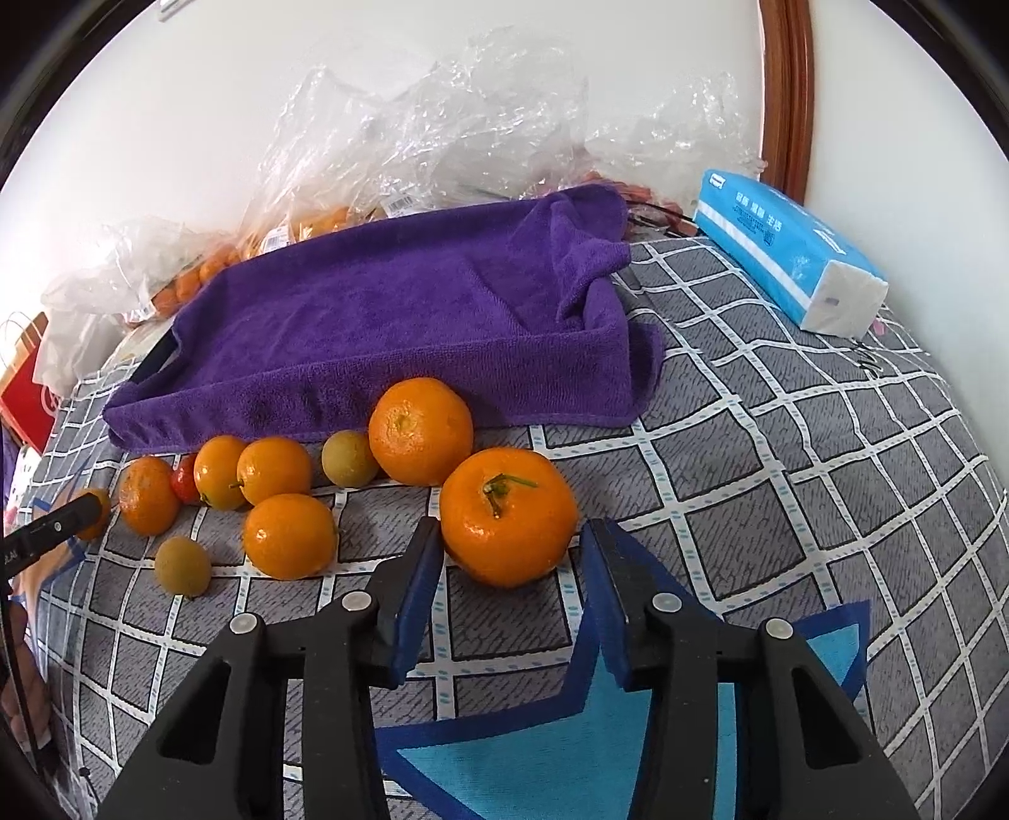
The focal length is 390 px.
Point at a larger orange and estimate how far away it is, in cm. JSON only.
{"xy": [509, 511], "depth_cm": 10.4}
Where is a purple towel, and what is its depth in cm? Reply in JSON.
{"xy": [499, 300], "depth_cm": 21.3}
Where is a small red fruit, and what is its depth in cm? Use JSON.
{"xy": [183, 485], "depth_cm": 13.5}
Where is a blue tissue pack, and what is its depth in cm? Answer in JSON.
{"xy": [814, 274], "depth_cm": 16.0}
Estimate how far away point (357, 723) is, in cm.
4.5
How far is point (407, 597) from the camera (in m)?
0.079
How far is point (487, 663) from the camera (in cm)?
9.9
